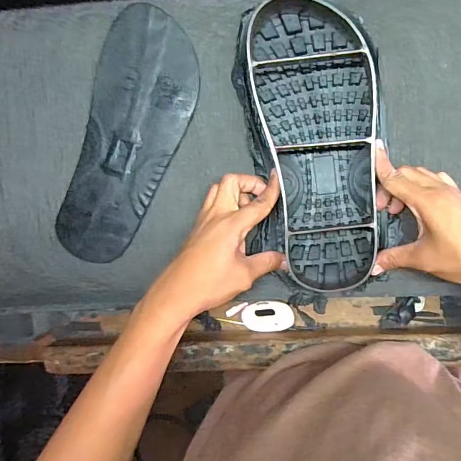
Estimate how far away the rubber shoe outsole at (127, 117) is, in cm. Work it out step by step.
Edges: (163, 9), (96, 263)
Physical size ≈ 27.9 cm
Apparent size = sqrt((163 - 96)^2 + (263 - 9)^2) = 263 px
Focal length ≈ 410 px
Depth = focal length * physical size / apparent size = 410 * 27.9 / 263 = 43.5 cm
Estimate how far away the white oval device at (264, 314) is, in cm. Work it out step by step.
Edges: (240, 316), (294, 316)
Physical size ≈ 6.5 cm
Apparent size = 294 - 240 = 54 px
Depth = focal length * physical size / apparent size = 410 * 6.5 / 54 = 49.4 cm
